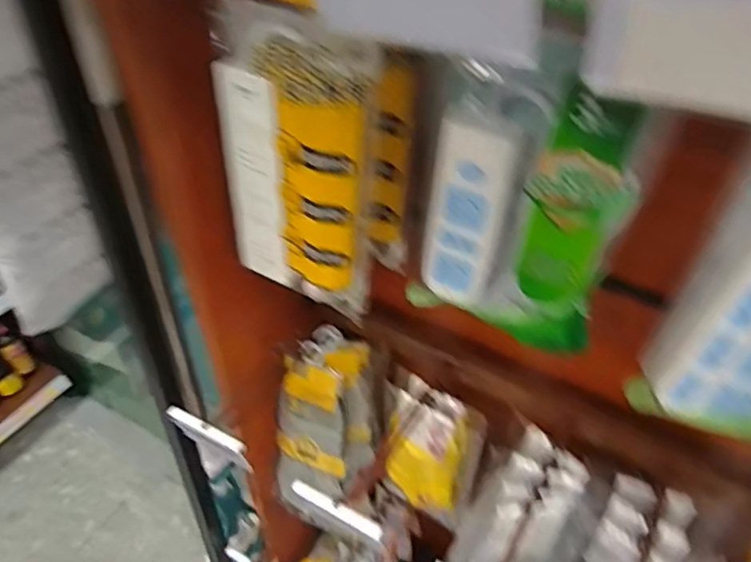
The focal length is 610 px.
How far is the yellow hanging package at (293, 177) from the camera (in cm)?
45.2
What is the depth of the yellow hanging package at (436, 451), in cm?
69.5
